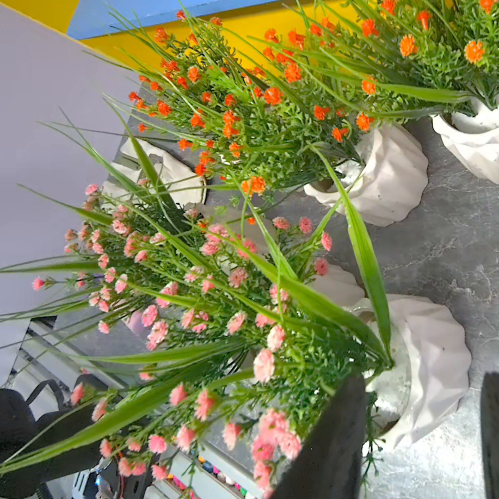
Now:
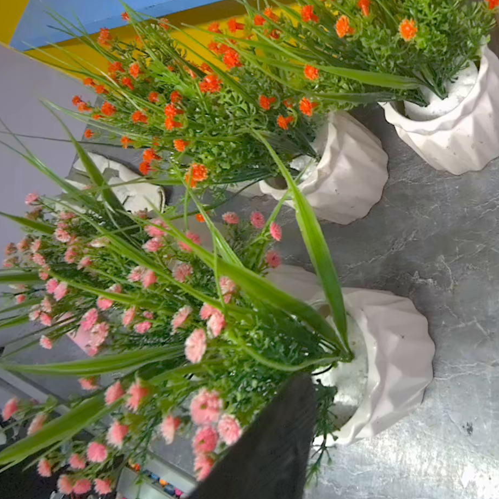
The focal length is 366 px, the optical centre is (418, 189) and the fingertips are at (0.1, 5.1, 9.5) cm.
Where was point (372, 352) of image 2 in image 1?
[416, 365]
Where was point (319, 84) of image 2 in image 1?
[375, 98]
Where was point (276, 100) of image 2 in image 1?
[330, 110]
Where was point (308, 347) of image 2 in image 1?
[355, 356]
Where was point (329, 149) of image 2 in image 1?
[374, 156]
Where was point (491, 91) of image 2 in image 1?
out of view
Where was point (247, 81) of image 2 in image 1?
[304, 92]
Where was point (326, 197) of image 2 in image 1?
[369, 202]
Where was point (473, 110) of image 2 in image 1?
out of view
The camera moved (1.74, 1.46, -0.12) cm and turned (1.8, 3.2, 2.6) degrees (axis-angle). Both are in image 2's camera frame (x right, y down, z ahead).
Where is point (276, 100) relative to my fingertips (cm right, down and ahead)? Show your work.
Same point in image 1: (330, 110)
Lens distortion: small
Without the rotation = (330, 110) rotated by (-1.8, -3.2, -2.6) degrees = (305, 125)
Disparity in x = 305 - 276 = 29 px
Pixels from centre = 305 - 418 = -113 px
Depth = (focal length * move right - pixels from centre * move ahead) / disparity = (366 * 1.74 - (-113) * (-0.12)) / 29 = (636.84 - 13.56) / 29 = 623.28 / 29 = 21.5 cm
Right of the camera ~ -8.3 cm
Down from the camera ~ -4.9 cm
Offset = (right, down, depth) - fingertips = (-8.3, -4.9, 21.5) - (0.1, 5.1, 9.5) = (-8.4, -10.0, 12.0) cm
Between the fingers? no
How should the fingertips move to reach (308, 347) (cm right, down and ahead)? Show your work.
Same point in image 1: (355, 356)
Lens distortion: small
Without the rotation = (355, 356) rotated by (-1.8, -3.2, -2.6) degrees = (341, 375)
Disparity in x = 341 - 308 = 33 px
Pixels from centre = 341 - 418 = -77 px
Depth = (focal length * move right - pixels from centre * move ahead) / disparity = (366 * 1.74 - (-77) * (-0.12)) / 33 = (636.84 - 9.24) / 33 = 627.6 / 33 = 19.0 cm
Right of the camera ~ -5.7 cm
Down from the camera ~ 7.7 cm
Offset = (right, down, depth) - fingertips = (-5.7, 7.7, 19.0) - (0.1, 5.1, 9.5) = (-5.8, 2.6, 9.5) cm
Between the fingers? no
